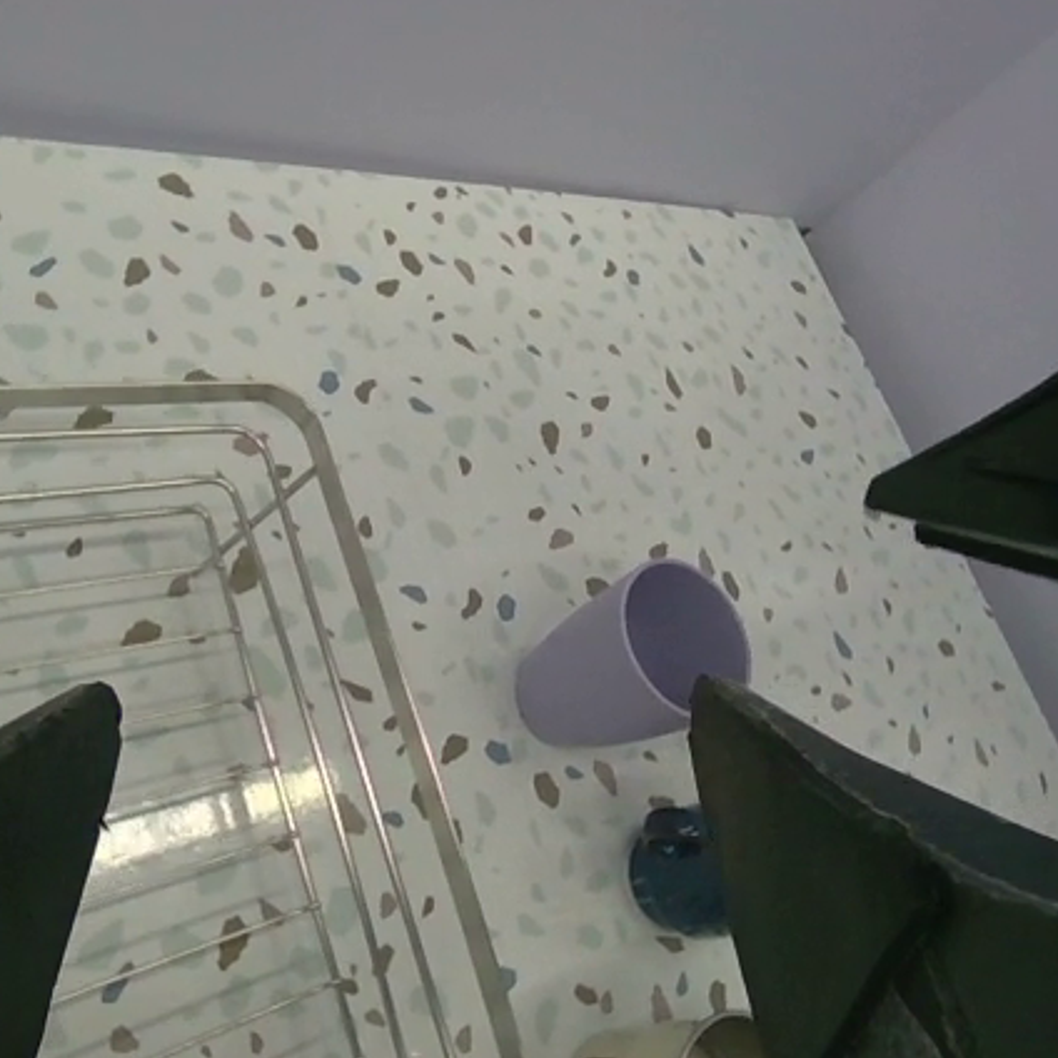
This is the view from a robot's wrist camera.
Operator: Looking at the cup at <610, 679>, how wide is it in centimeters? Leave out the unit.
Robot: 7.1
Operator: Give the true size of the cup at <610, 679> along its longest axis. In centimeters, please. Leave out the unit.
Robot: 11.8
